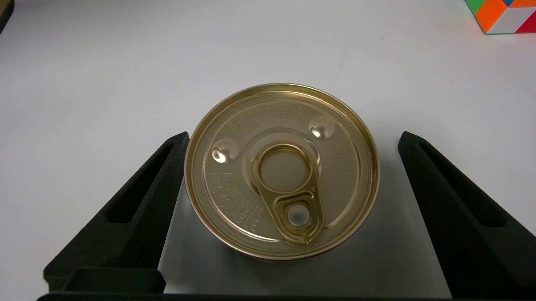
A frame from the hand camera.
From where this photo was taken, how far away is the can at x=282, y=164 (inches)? The can at x=282, y=164 appears at a camera distance of 3.8 in.
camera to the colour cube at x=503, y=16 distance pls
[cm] Seen from the camera, the colour cube at x=503, y=16 lies at a depth of 16.5 cm.
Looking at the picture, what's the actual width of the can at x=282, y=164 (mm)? In reality, the can at x=282, y=164 is 69 mm wide.
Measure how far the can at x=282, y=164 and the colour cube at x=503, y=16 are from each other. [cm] Measured in 3D, the distance from the can at x=282, y=164 to the colour cube at x=503, y=16 is 17.7 cm.
